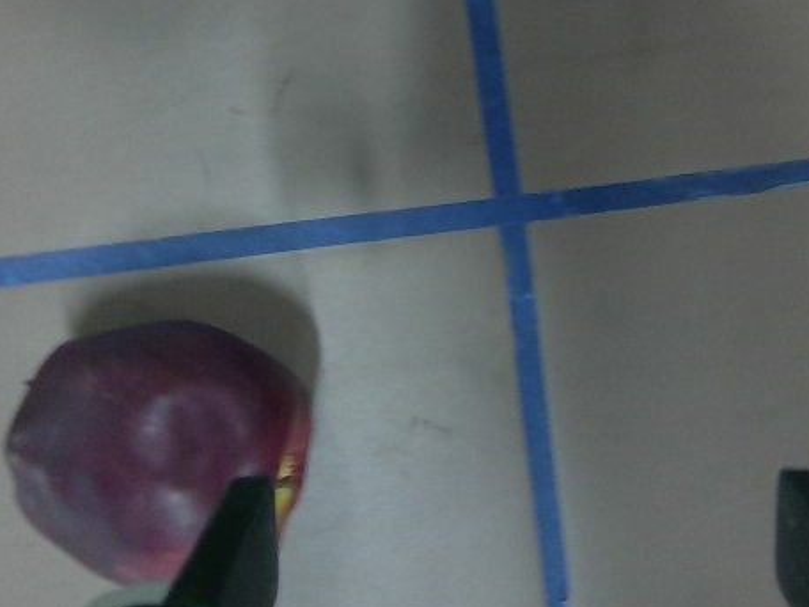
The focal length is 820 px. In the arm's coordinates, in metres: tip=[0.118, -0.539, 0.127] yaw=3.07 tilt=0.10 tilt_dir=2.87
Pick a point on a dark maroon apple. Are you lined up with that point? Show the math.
Dark maroon apple: at (139, 421)
Going straight down, the gripper lands at: (457, 310)
Error right in the picture ~ -0.092 m
Error up in the picture ~ -0.011 m
Picture right, in the arm's axes = (cos(yaw), sin(yaw)) = (cos(3.07), sin(3.07)) = (-0.997, 0.072)
Picture up, in the arm's axes = (-sin(yaw), cos(yaw)) = (-0.072, -0.997)
Move = error right * picture right + error up * picture up = -0.092 * (-0.997, 0.072) + (-0.011) * (-0.072, -0.997) = (0.093, 0.004) m
Target = tip + move = (0.118, -0.539) + (0.093, 0.004) = (0.211, -0.535) m
Distance to move = sqrt(0.093**2 + 0.004**2) = 0.093 m
Lined up (within 0.02 m)? 0.093 >= 0.02, so no
